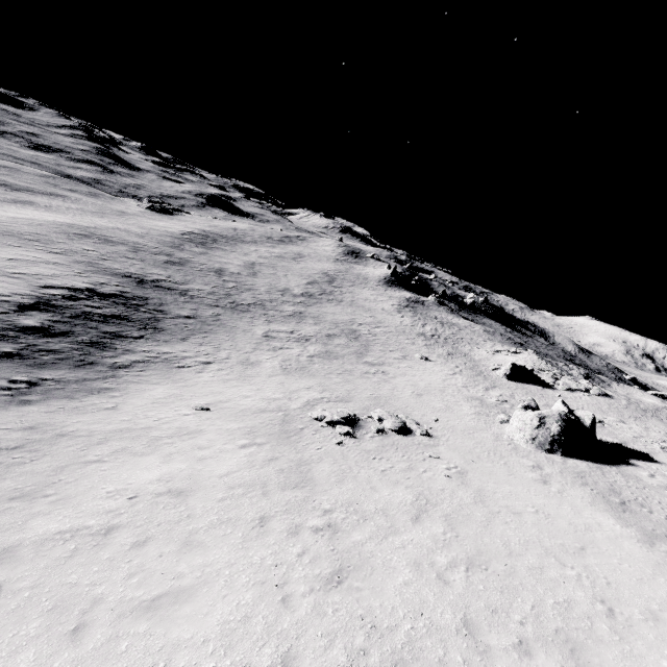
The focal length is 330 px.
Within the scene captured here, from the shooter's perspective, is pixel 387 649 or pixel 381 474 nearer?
pixel 387 649

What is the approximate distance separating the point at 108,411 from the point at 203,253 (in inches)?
2256

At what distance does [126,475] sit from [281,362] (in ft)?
61.9

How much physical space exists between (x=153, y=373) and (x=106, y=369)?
2539 millimetres

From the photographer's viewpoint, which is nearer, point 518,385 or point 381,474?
point 381,474

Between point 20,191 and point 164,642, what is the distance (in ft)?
326

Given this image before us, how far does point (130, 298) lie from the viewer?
31984 mm

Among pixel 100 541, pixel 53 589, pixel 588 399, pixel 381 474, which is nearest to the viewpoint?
pixel 53 589

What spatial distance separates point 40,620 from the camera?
6.83 metres

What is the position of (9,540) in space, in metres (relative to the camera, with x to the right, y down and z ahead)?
(-8.27, 5.29, 8.52)

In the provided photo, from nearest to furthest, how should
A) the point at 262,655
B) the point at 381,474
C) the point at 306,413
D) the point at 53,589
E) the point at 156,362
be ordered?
the point at 262,655 < the point at 53,589 < the point at 381,474 < the point at 306,413 < the point at 156,362

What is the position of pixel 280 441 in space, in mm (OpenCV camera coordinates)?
(-2530, 5185, 16031)

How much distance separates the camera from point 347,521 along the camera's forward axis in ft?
35.9

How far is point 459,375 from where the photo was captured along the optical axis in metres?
38.7

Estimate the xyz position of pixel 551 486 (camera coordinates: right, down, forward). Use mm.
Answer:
(9831, 6874, 15016)

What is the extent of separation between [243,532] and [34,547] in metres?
5.11

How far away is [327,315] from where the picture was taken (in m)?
53.6

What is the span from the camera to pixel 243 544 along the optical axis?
9445 mm

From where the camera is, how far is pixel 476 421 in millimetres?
23016

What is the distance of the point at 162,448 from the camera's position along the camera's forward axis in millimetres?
13844

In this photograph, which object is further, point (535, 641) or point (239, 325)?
point (239, 325)

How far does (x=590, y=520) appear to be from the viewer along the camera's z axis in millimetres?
12594

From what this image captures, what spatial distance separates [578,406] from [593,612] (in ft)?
102
